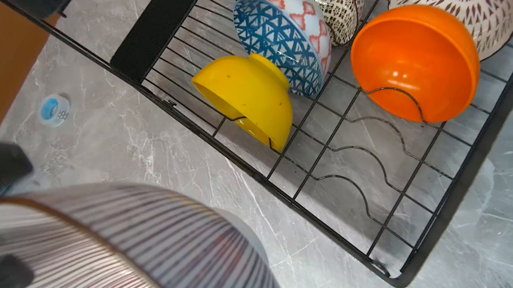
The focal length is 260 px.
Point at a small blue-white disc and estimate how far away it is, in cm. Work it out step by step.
Location: (54, 109)
Endpoints: (46, 124), (61, 95)
Size in pixels = √((61 - 46)² + (124 - 95)²) = 33 px
Actual size ≈ 5.1 cm
Distance = focal length · actual size / size in pixels = 260 · 5.1 / 33 = 40.2 cm
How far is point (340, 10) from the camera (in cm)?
26.1
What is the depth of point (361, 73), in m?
0.282
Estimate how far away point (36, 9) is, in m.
0.110
